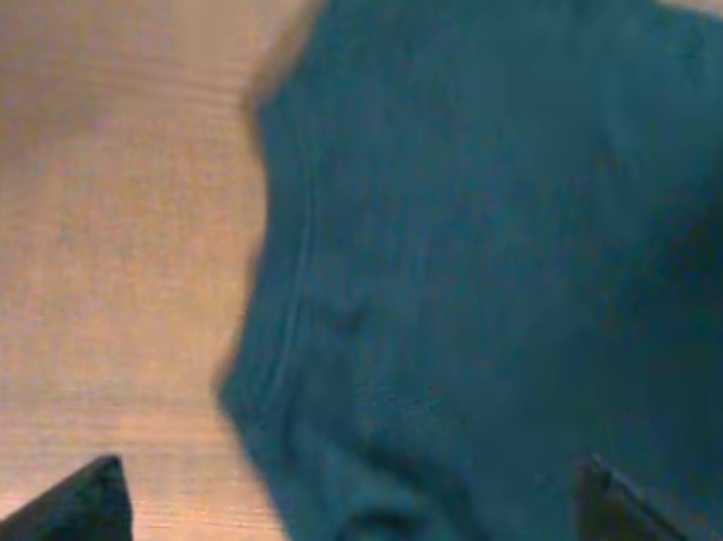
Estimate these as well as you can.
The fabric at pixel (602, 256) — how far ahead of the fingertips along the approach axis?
0.207 m.

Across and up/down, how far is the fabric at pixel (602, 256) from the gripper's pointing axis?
Right: 0.126 m, down: 0.054 m.

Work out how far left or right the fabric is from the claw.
Right: 0.126 m.

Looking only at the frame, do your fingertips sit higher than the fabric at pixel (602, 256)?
No.

